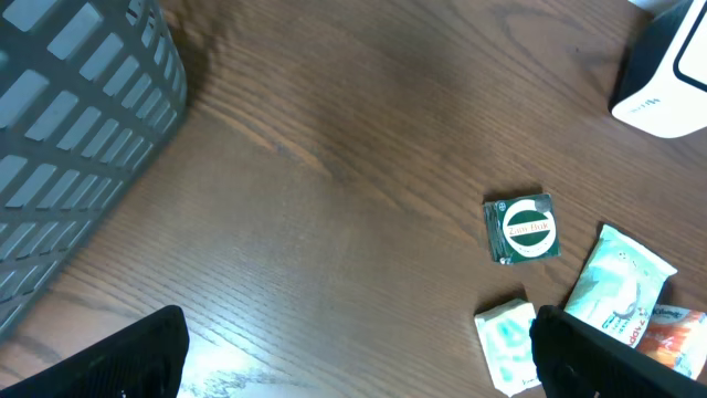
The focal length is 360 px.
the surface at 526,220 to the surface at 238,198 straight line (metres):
0.27
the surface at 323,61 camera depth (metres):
0.36
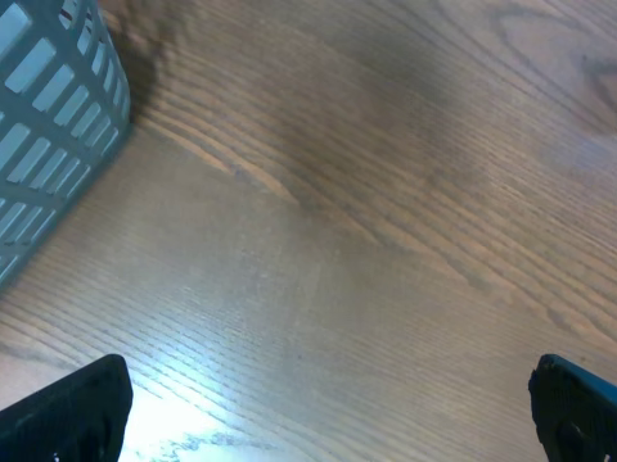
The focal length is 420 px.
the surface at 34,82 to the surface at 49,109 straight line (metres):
0.02
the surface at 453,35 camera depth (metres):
0.38
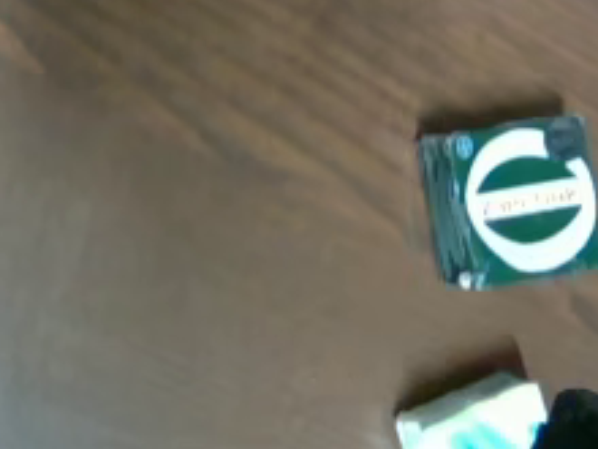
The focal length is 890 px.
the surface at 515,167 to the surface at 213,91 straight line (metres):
0.12
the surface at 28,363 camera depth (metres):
0.33
